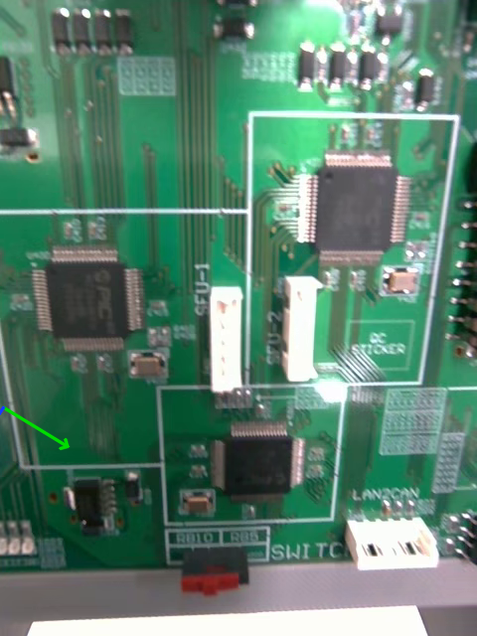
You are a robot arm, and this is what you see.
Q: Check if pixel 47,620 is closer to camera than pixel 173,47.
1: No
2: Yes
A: 1
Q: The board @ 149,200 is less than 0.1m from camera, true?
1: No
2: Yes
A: 2
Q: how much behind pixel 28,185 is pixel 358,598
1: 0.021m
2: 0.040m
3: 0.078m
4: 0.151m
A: 1
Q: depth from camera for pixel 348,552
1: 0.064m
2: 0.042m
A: 1
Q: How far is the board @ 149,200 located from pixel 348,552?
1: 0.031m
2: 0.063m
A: 2
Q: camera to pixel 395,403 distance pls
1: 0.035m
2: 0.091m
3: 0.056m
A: 3
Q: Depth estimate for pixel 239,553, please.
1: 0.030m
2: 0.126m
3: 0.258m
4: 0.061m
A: 4
